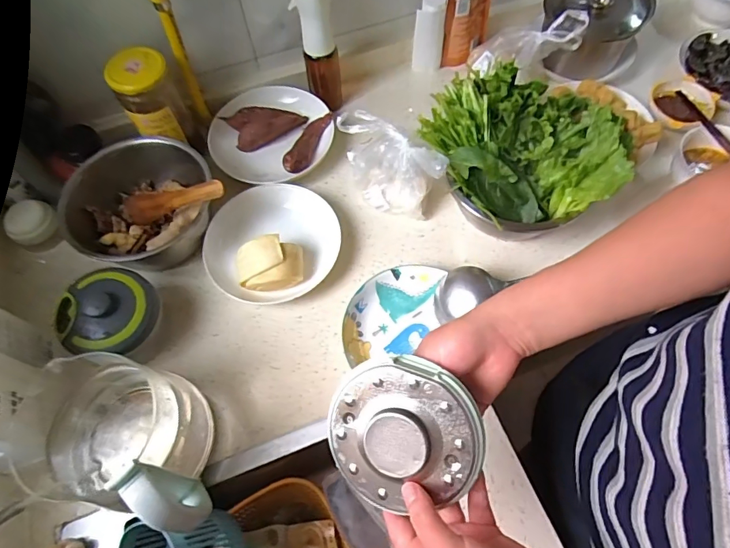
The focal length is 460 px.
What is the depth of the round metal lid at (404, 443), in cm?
37.9
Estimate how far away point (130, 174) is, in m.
0.634
